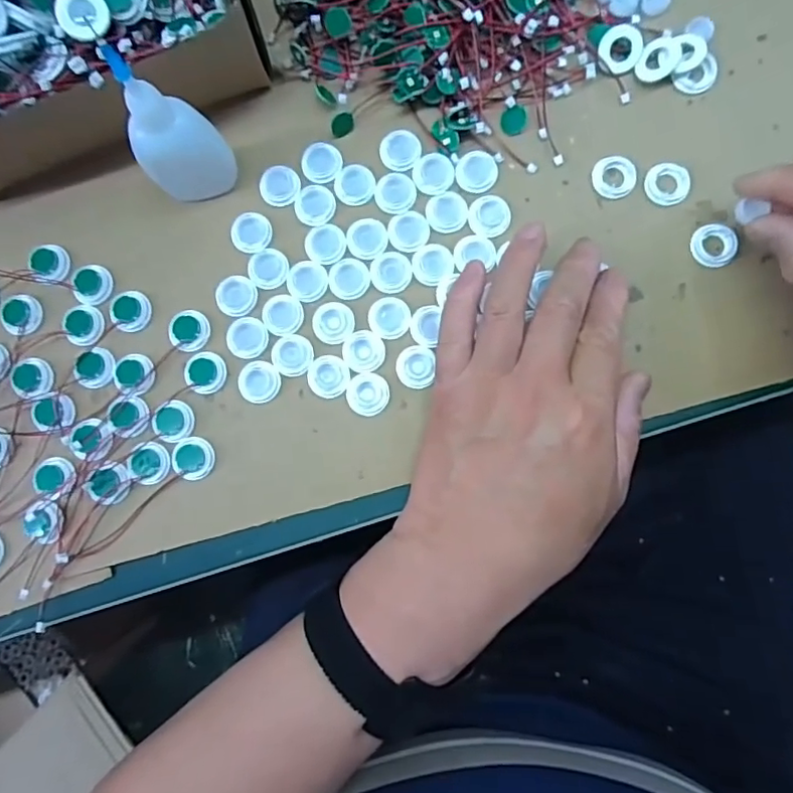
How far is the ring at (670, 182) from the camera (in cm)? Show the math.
Opposite edges: (643, 184), (691, 184)
Actual size: about 2.6 cm
Size in pixels = 691 - 643 = 48 px
Focal length: about 580 px
Depth = focal length * actual size / size in pixels = 580 * 2.6 / 48 = 31.4 cm
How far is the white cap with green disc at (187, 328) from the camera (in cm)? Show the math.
Opposite edges: (168, 331), (211, 331)
Actual size: about 2.4 cm
Size in pixels = 211 - 168 = 43 px
Depth = focal length * actual size / size in pixels = 580 * 2.4 / 43 = 32.4 cm
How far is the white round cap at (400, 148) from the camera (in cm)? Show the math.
Opposite edges: (379, 150), (422, 150)
Actual size: about 2.4 cm
Size in pixels = 422 - 379 = 43 px
Depth = focal length * actual size / size in pixels = 580 * 2.4 / 43 = 32.4 cm
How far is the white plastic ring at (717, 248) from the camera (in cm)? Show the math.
Opposite edges: (689, 245), (739, 245)
Actual size: about 2.7 cm
Size in pixels = 739 - 689 = 50 px
Depth = focal length * actual size / size in pixels = 580 * 2.7 / 50 = 31.3 cm
